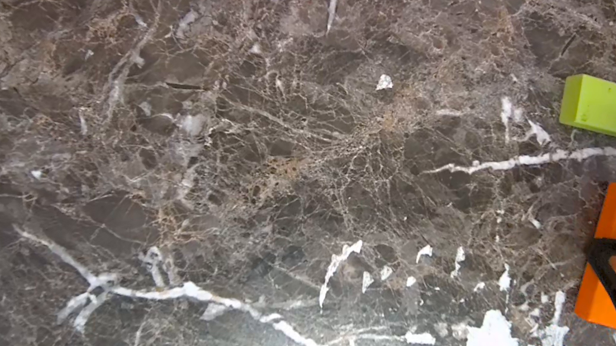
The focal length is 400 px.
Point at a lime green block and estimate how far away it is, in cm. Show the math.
Location: (607, 107)
Edges: (602, 132), (613, 83)
Apparent size = sqrt((613 - 602)^2 + (132 - 83)^2) = 50 px
Real size: about 3.1 cm
Depth = focal length * real size / apparent size = 400 * 3.1 / 50 = 24.8 cm
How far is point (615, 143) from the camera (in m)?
0.28
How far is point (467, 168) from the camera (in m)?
0.25
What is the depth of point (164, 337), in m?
0.22
